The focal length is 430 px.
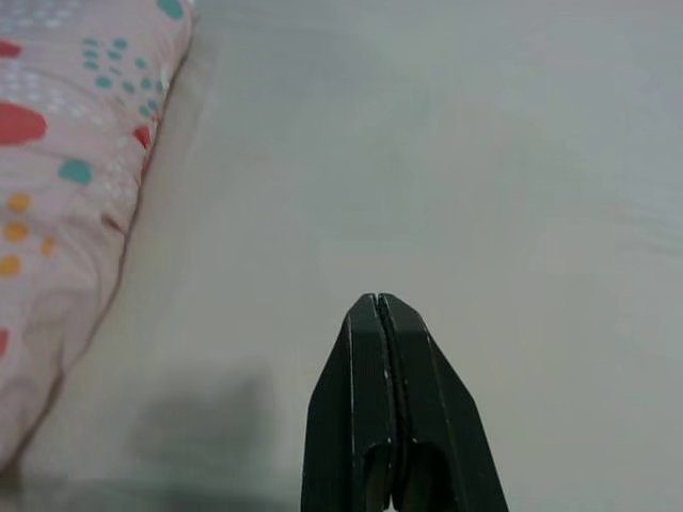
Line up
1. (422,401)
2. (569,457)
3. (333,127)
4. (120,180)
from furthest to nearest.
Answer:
(333,127) → (120,180) → (569,457) → (422,401)

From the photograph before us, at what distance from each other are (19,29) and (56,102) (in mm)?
114

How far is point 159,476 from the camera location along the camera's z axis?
0.986 ft

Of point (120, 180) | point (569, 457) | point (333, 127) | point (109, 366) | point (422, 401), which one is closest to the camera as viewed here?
point (422, 401)

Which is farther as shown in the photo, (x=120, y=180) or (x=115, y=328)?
(x=120, y=180)

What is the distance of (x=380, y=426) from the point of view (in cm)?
6.7

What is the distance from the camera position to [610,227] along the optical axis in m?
0.41

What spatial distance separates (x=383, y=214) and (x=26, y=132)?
0.30 meters

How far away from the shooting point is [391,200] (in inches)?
16.76

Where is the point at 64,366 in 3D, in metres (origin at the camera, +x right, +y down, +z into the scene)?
(-0.206, 0.082, 0.328)

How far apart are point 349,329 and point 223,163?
40.8cm

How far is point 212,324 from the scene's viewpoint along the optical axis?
1.157 ft

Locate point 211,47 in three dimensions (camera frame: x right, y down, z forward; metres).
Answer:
(-0.170, -0.272, 0.573)

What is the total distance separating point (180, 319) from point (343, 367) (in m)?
0.31

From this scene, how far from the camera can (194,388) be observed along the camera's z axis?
32.3 centimetres

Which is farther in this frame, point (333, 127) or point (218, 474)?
point (333, 127)

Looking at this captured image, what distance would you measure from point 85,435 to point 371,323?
1.022 feet

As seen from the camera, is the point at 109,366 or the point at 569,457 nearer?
the point at 569,457

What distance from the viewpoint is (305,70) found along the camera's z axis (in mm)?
542

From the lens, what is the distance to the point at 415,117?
497 millimetres

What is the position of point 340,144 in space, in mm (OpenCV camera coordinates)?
(-1, -118, 471)

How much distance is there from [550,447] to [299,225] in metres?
0.26

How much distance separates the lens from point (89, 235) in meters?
0.34
